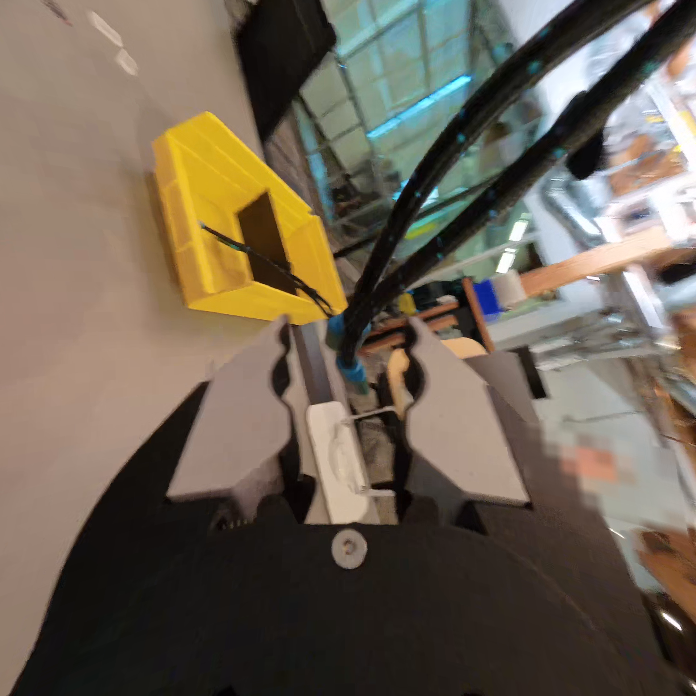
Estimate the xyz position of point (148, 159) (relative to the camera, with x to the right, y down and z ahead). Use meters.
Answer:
(-0.248, -0.235, 0.363)

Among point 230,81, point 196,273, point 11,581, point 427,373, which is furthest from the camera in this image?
point 230,81

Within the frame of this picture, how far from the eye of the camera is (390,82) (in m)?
4.874

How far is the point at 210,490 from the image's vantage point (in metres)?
0.062

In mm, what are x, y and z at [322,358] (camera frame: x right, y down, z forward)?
(-56, 23, 648)

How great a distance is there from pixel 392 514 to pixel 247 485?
3102 mm

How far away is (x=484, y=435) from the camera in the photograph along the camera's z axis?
7.5cm

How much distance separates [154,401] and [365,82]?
20.596 ft

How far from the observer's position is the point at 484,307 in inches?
64.04

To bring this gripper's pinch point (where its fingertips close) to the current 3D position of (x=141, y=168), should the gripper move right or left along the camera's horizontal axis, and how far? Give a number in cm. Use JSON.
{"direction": "left", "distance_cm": 24.7}

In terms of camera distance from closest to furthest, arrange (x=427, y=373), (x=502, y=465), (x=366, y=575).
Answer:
(x=366, y=575) → (x=502, y=465) → (x=427, y=373)

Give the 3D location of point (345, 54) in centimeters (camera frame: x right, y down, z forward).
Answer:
(-4.0, -431.4, 429.3)

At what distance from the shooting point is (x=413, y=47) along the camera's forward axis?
4.516 meters

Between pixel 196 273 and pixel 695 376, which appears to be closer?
pixel 196 273

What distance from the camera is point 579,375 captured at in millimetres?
3913

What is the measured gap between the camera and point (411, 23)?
422.2cm

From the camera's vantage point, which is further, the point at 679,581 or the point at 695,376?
the point at 679,581

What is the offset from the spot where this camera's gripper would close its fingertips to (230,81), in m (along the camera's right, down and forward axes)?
(-0.326, -0.722, 0.655)

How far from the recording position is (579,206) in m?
3.077

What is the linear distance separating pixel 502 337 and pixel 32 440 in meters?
4.186

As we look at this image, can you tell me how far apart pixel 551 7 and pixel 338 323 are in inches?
170.43

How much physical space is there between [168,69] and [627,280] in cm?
326.3

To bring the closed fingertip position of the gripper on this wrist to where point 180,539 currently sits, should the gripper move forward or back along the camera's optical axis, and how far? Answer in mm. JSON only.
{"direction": "back", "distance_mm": 99}

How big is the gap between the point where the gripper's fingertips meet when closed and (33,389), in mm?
223

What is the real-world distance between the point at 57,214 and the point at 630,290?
11.231 feet

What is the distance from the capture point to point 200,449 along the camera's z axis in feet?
0.232

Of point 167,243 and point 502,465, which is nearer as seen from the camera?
point 502,465
